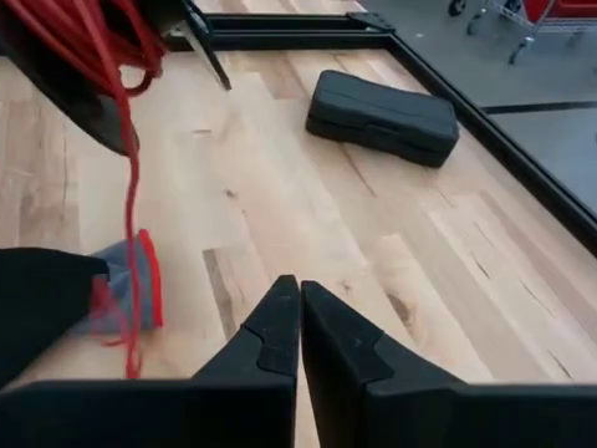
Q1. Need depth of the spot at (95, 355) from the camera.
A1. Approx. 24.4 cm

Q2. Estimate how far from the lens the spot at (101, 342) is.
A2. Approx. 24.9 cm

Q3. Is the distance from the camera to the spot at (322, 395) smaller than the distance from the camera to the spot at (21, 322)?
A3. Yes

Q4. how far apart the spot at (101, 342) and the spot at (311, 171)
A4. Approx. 24.7 cm

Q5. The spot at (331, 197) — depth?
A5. Approx. 38.6 cm

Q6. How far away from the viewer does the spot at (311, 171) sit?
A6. Approx. 40.5 cm

